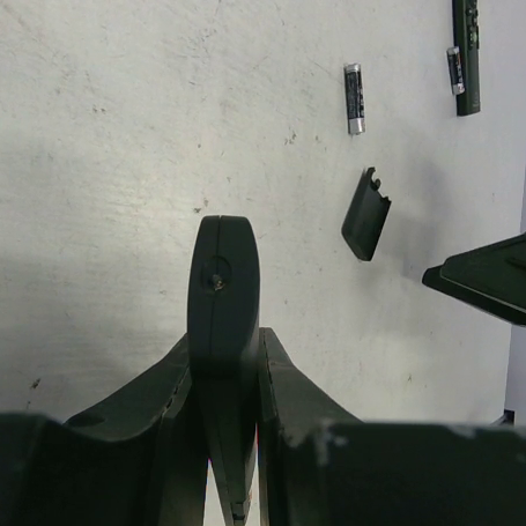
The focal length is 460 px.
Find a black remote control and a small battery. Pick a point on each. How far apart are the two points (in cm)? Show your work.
Black remote control: pixel (466, 101), depth ≈ 45.0 cm
Small battery: pixel (353, 75), depth ≈ 28.8 cm
Difference in the image plane ≈ 15.9 cm
Depth difference = 45.0 - 28.8 = 16.2 cm
Total distance = √(difference in the image plane² + depth difference²) = √(15.9² + 16.2²) = 22.7 cm
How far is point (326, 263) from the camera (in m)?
0.292
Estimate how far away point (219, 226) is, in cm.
9.1
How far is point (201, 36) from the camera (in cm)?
20.0
